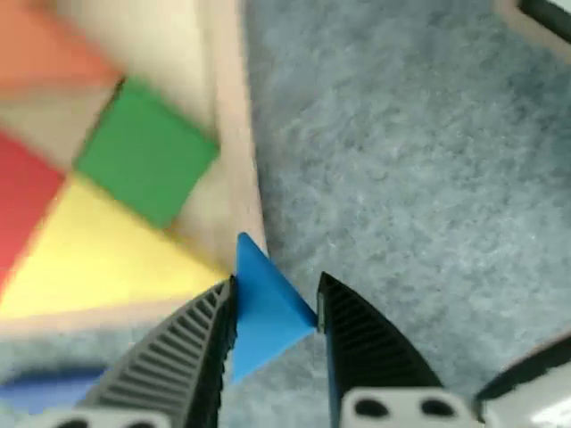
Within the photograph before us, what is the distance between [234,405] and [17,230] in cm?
12.2

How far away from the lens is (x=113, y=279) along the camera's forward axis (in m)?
0.155

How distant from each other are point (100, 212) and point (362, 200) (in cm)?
9.5

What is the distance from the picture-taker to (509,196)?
0.503 ft

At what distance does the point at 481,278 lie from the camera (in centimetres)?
16.9

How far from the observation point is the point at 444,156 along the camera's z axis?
0.478ft

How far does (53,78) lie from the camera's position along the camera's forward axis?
124mm

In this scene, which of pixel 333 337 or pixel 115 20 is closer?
pixel 333 337

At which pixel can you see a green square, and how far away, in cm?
(147, 151), 13.3 cm

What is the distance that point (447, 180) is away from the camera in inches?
5.90

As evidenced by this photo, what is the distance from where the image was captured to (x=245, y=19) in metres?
0.125

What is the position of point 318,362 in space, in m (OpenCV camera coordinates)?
(0.015, 0.067, 0.184)

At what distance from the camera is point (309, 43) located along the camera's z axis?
12.8 cm

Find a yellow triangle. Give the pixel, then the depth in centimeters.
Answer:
(98, 267), 15.2 centimeters

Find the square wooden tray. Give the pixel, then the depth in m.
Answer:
[234, 135], 0.136 m

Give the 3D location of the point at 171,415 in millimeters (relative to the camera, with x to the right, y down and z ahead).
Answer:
(-20, 36, 73)

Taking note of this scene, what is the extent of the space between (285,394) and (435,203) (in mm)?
113

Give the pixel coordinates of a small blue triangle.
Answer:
[267, 308]

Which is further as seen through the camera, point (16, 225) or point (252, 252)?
point (16, 225)

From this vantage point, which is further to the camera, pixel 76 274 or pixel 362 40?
pixel 76 274

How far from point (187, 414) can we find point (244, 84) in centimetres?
9.6
